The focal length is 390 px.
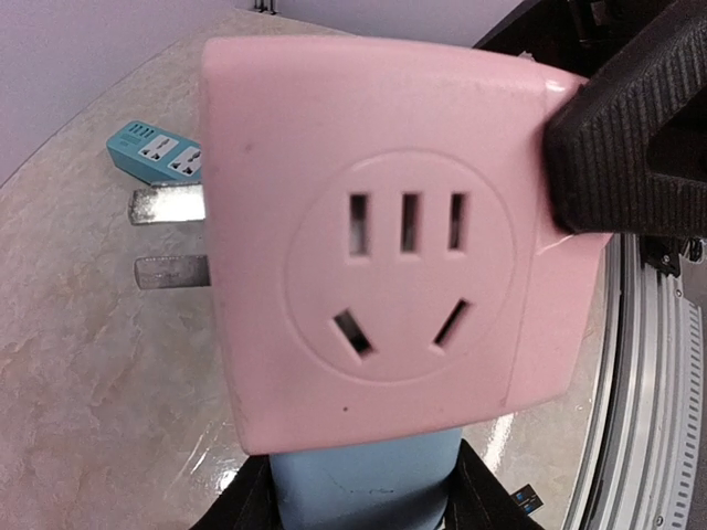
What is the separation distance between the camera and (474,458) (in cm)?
8.3

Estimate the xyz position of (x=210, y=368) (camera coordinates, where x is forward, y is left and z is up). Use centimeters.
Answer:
(28.3, 11.2, -8.0)

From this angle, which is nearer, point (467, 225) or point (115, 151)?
point (467, 225)

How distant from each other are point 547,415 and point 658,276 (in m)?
0.27

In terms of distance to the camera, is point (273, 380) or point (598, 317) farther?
point (598, 317)

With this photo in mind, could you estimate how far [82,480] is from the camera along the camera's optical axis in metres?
0.22

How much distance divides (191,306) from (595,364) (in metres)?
0.38

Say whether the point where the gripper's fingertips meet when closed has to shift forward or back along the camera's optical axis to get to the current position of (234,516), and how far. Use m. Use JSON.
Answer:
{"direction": "back", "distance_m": 0.030}

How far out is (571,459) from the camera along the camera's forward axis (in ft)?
0.89

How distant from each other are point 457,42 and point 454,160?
65.8cm

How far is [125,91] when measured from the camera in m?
0.45

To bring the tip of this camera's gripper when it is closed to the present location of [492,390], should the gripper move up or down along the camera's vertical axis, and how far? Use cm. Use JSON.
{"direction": "up", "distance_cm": 3.1}

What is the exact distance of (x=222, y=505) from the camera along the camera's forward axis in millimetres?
68

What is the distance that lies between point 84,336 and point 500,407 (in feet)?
1.11

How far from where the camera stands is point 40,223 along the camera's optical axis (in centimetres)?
32.7

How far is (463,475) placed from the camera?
79 millimetres

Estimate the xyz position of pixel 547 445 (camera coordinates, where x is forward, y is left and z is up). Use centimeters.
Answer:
(27.7, -16.2, -15.1)

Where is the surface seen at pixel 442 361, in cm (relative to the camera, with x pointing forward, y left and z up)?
(5.5, -1.3, -1.4)

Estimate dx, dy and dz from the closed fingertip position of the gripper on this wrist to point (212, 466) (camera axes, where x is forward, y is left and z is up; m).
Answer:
(0.150, 0.104, -0.095)

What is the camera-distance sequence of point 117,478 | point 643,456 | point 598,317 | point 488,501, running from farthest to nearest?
point 598,317 → point 643,456 → point 117,478 → point 488,501

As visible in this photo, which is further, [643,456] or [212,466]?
[643,456]

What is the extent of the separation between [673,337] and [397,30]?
64.5cm

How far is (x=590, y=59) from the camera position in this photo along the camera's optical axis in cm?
10.2

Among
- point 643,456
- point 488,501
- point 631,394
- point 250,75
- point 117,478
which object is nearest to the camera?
point 250,75

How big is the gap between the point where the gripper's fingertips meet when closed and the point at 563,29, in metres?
0.14

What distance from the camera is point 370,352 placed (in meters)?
0.05

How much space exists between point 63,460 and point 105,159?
0.33 meters
